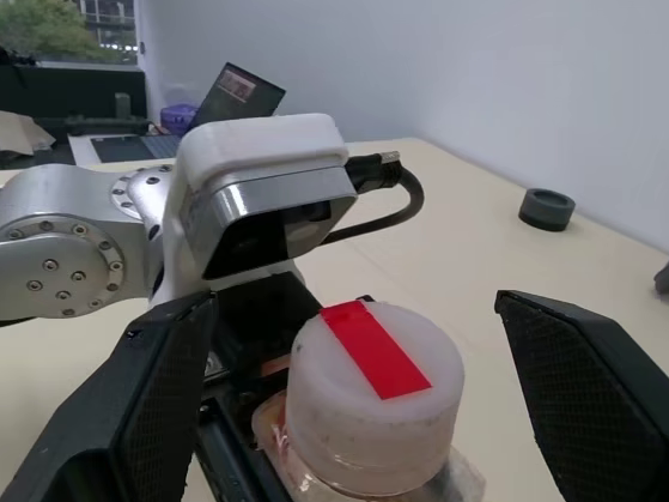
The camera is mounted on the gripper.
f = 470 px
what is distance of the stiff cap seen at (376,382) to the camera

9.3cm

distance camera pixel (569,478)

7.8cm

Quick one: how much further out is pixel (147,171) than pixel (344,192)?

8.3cm

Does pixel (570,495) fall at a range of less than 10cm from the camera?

yes

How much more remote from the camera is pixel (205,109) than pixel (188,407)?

101.8cm

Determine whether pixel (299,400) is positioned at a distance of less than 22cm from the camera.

yes

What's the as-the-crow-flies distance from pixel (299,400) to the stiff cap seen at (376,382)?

1.7cm

